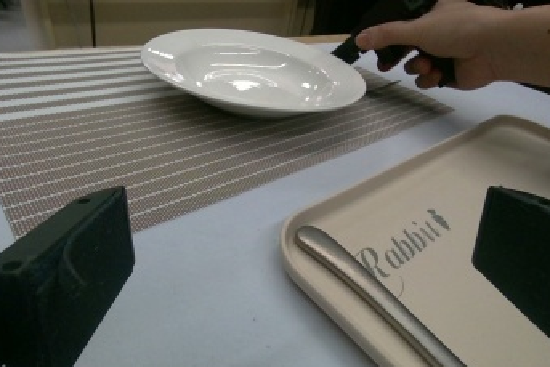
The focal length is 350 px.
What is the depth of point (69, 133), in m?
0.25
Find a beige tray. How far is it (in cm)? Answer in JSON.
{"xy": [510, 154], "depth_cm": 33.8}
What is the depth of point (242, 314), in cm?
15.9
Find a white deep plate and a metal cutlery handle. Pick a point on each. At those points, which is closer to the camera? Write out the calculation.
White deep plate: pixel (260, 76), depth ~ 38.6 cm
Metal cutlery handle: pixel (315, 241), depth ~ 19.3 cm
Comparison: 19.3 < 38.6
Closer: metal cutlery handle
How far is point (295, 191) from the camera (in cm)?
24.1
